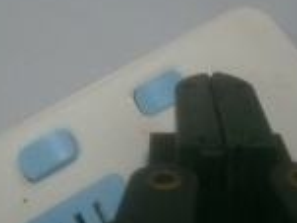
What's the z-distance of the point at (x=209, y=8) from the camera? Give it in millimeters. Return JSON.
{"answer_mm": 195}
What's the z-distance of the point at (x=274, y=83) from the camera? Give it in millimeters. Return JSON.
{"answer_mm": 146}
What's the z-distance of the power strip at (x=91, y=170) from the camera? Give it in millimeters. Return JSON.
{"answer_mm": 139}
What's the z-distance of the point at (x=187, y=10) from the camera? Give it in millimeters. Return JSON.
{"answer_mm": 195}
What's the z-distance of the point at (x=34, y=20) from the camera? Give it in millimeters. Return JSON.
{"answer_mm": 198}
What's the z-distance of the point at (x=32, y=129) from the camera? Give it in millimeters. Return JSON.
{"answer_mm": 146}
